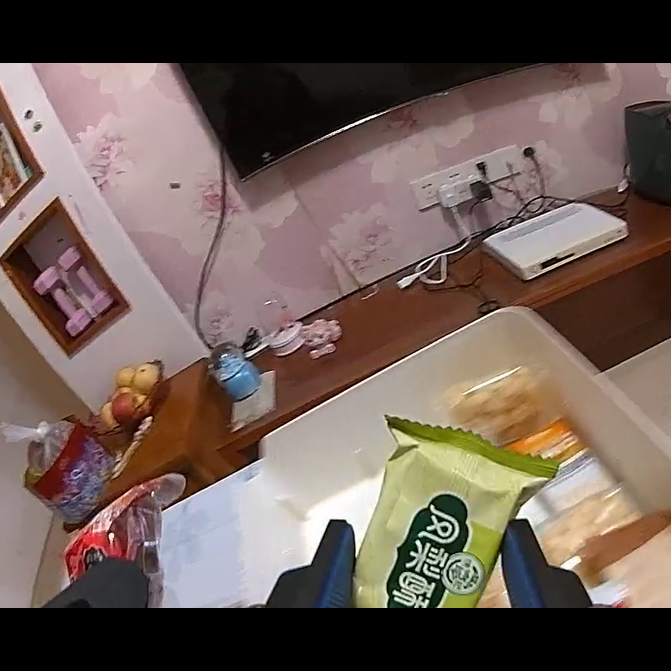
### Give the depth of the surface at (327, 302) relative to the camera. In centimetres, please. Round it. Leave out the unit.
136

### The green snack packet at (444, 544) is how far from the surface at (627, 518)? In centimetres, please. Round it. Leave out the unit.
15

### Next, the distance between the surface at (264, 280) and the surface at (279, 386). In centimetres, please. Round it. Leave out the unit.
34

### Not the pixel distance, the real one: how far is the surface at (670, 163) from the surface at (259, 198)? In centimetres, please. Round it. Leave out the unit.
115

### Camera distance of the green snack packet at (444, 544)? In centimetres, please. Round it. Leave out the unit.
10

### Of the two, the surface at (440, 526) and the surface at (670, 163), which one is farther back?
surface at (670, 163)

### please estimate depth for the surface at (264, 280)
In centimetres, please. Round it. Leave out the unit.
130

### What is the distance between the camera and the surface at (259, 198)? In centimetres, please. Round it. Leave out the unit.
118

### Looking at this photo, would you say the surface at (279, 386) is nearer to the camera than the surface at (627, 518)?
No.

